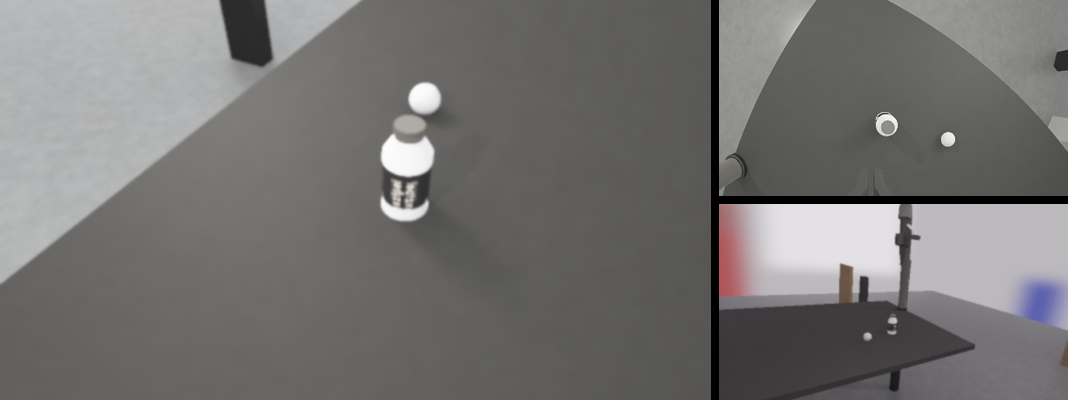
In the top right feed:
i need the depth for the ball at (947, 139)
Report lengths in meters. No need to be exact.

Around 0.50 metres

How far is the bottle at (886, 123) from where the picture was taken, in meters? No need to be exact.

Around 0.41 metres

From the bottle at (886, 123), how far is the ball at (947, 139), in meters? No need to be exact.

Around 0.19 metres

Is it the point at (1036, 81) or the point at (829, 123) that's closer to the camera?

The point at (829, 123)

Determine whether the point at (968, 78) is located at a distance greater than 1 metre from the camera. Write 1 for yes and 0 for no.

0

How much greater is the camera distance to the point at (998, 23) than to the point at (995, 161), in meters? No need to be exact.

Around 0.82 metres

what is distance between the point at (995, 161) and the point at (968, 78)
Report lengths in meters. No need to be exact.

Around 0.29 metres

